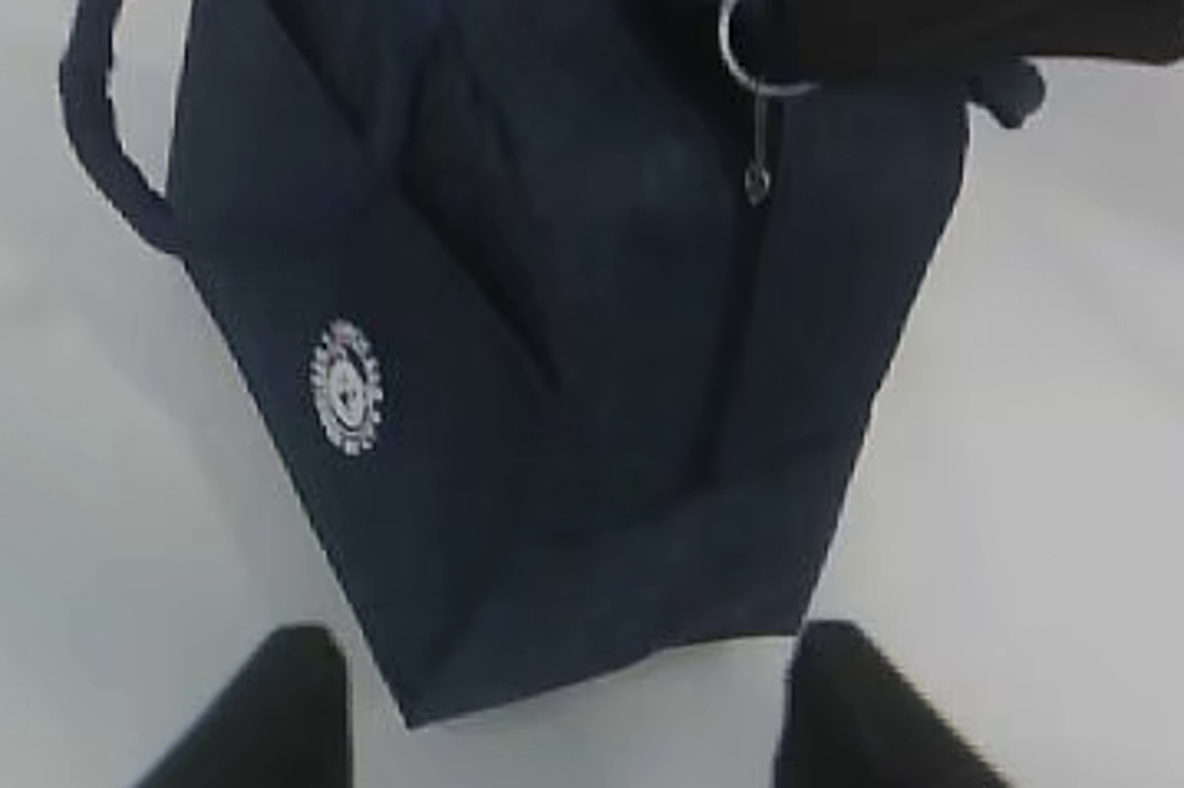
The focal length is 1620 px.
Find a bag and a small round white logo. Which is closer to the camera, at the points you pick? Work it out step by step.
Bag: at (559, 374), depth ≈ 32.8 cm
Small round white logo: at (347, 367), depth ≈ 39.3 cm
Compare the depths: 32.8 < 39.3
Closer to the camera: bag
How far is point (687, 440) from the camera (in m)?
0.35
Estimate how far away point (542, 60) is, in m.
0.33
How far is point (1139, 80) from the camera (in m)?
0.63
